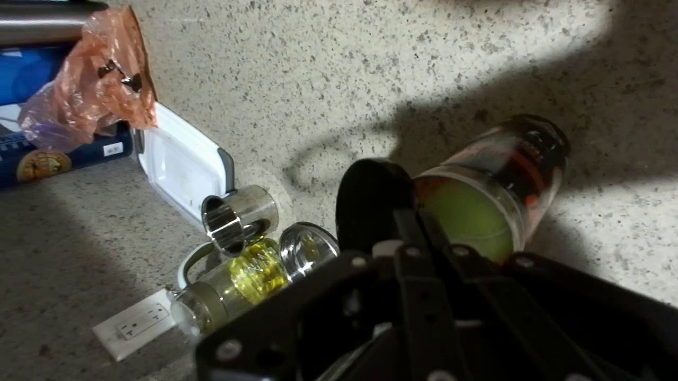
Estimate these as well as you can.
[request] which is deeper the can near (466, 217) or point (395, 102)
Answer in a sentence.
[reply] Of the two, the can near (466, 217) and point (395, 102), the farther is point (395, 102).
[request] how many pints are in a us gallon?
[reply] 8 pints
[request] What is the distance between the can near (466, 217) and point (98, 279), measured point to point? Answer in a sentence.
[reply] As the crow flies, the can near (466, 217) to point (98, 279) is 64.6 cm.
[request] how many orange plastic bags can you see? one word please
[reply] one
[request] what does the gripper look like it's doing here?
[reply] it seems to be handling a clear container with a tennis ball inside.
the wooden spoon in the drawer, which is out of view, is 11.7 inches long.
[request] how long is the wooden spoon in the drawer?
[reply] 11.7 inches
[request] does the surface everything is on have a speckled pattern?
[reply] yes, the surface is speckled.
